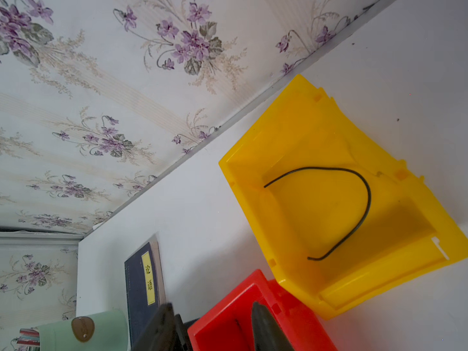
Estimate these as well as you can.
Input: Is the gripper going to be short of the yellow bin located at x=248, y=207 even after moving 0.06 metres in the direction it points? Yes or no?
Output: Yes.
Input: Could you tell me how far to the left or right the yellow bin located at x=248, y=207 is from the fingers? A rough figure will do. Reply in plain English.
Output: Measured left/right from the fingertips, the yellow bin located at x=248, y=207 sits 0.04 metres right.
